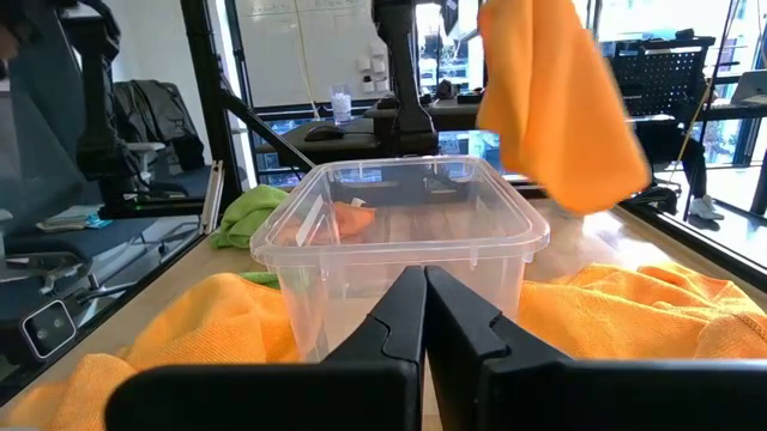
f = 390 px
I want to touch the orange cloth at pixel x=224, y=323. How should I move, in my own frame, in centimeters?
13.6 left, 12.2 down, 14.9 forward
